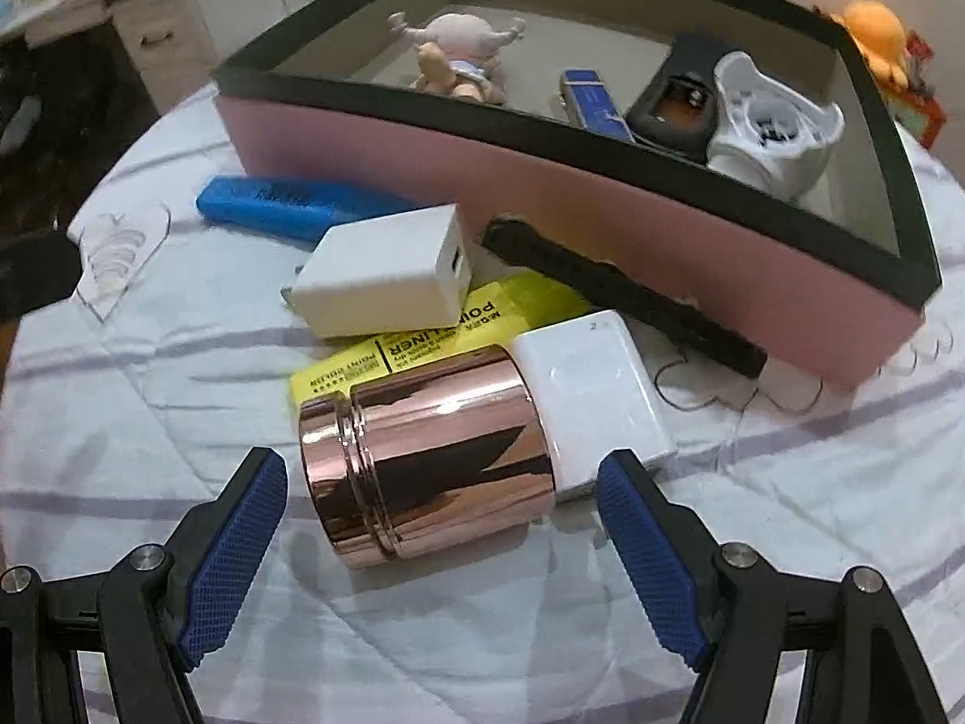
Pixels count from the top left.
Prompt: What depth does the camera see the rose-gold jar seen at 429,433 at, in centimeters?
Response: 10.5 cm

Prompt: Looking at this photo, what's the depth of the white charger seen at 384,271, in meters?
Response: 0.140 m

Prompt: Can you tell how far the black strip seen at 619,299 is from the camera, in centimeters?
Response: 14.4 cm

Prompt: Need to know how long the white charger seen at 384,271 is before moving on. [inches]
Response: 2.3 in

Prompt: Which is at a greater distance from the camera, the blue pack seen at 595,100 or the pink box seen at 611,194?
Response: The blue pack

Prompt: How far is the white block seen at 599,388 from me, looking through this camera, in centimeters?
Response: 12.9 cm

